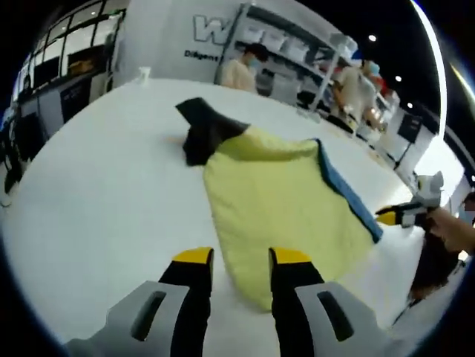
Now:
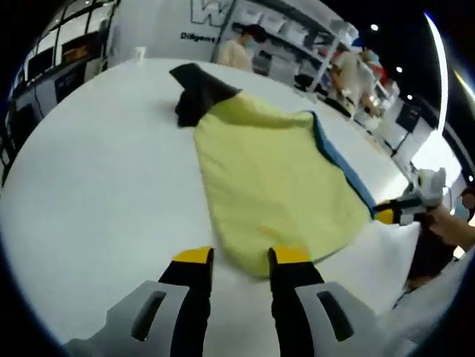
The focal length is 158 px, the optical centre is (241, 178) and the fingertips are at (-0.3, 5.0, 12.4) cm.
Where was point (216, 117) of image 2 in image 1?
[225, 154]
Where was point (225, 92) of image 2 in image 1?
[233, 129]
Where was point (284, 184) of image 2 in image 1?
[290, 222]
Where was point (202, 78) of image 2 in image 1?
[210, 115]
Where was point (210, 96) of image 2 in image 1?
[218, 134]
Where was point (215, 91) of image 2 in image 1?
[223, 129]
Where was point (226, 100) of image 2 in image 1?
[234, 138]
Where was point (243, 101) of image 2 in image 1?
[250, 138]
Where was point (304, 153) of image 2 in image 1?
[309, 184]
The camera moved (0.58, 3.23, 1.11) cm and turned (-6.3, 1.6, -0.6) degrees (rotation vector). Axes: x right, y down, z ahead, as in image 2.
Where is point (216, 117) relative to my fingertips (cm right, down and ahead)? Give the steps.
Match in image 1: (225, 154)
Lens distortion: too large to triangulate
Estimated depth ≈ 25.8 cm
Right of the camera ≈ -4.3 cm
Down from the camera ≈ -10.6 cm
Offset = (right, down, depth) - fingertips = (-4.3, -10.6, 25.8) - (-0.3, 5.0, 12.4) = (-4.0, -15.6, 13.4) cm
Would the fingertips close on that exact spot? no
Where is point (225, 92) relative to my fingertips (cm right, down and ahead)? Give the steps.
Match in image 1: (233, 129)
Lens distortion: too large to triangulate
Estimated depth ≈ 23.2 cm
Right of the camera ≈ -2.6 cm
Down from the camera ≈ -14.1 cm
Offset = (right, down, depth) - fingertips = (-2.6, -14.1, 23.2) - (-0.3, 5.0, 12.4) = (-2.3, -19.1, 10.8) cm
Would the fingertips close on that exact spot? no
